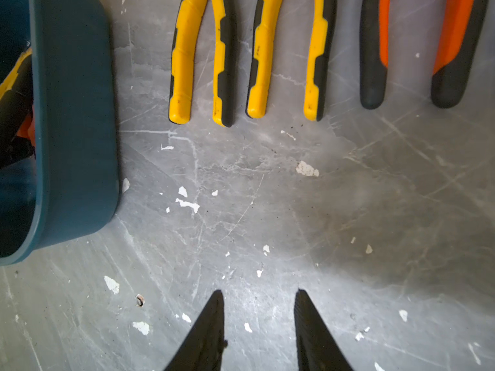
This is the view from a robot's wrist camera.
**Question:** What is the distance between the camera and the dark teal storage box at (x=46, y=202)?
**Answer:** 14.0 centimetres

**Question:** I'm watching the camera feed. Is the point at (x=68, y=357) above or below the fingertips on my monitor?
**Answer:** Below

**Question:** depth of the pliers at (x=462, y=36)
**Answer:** 10.4 centimetres

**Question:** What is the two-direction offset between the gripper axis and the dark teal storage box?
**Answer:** Left by 13.5 centimetres and up by 1.2 centimetres

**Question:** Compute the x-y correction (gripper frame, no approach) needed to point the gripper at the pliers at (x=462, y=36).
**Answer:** Right by 9.8 centimetres and up by 9.8 centimetres

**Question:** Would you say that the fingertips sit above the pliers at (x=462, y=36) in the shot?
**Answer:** No

